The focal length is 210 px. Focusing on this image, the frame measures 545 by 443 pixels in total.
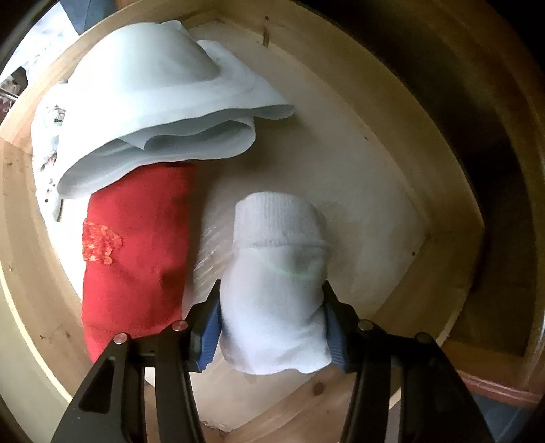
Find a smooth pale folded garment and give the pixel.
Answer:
(153, 112)

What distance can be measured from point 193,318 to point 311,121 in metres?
0.160

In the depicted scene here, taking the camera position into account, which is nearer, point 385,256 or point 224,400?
point 224,400

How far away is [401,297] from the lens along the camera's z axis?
0.122 meters

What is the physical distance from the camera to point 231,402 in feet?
0.397

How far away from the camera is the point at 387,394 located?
38mm

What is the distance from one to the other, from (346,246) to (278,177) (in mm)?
71

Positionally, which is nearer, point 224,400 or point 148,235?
point 148,235

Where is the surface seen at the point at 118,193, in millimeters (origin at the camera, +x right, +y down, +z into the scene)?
(-78, -19, 84)

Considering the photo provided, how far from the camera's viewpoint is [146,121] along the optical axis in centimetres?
6.5

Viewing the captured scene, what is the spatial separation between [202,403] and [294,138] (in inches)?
8.68

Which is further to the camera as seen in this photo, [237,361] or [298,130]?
[298,130]

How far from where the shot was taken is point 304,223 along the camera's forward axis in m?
0.096

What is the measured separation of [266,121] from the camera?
5.70 inches

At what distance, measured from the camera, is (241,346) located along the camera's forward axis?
0.086 m

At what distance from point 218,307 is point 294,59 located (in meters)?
0.211

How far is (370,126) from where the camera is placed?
0.505 ft

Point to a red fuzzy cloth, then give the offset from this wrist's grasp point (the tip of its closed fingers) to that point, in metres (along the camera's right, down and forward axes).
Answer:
[136, 256], offset (-0.070, -0.024, -0.040)

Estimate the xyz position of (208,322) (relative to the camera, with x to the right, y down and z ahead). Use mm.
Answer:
(-27, 38, 79)
